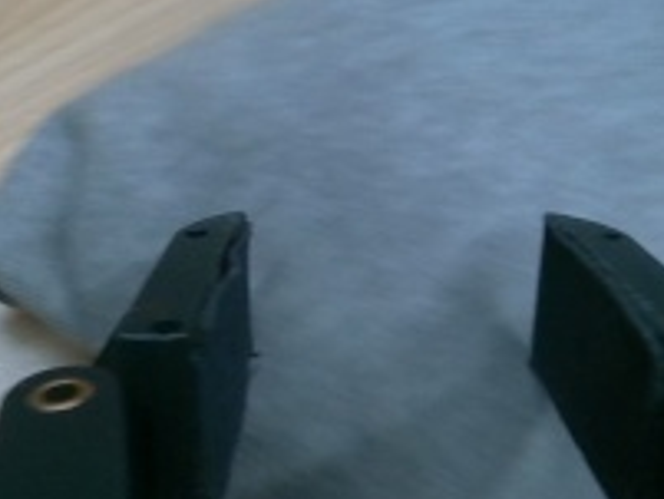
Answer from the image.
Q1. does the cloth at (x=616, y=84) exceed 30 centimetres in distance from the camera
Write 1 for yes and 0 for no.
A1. 0

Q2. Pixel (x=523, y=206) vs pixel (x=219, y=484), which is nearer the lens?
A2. pixel (x=219, y=484)

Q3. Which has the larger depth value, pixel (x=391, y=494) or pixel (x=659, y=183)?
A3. pixel (x=659, y=183)

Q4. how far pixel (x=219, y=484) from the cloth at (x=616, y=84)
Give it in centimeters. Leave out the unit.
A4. 12.6

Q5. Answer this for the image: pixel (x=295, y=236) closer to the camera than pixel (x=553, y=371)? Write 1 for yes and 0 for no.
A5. 0

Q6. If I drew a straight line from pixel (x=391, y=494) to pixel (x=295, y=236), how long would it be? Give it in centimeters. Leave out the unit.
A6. 4.4

